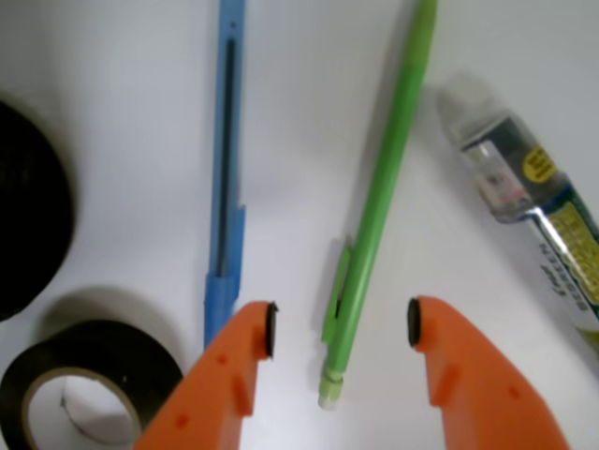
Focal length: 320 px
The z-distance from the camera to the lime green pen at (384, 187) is 10.5 cm.
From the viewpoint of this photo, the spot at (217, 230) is 11.1 cm away.
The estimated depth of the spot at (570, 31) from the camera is 10.4 cm.
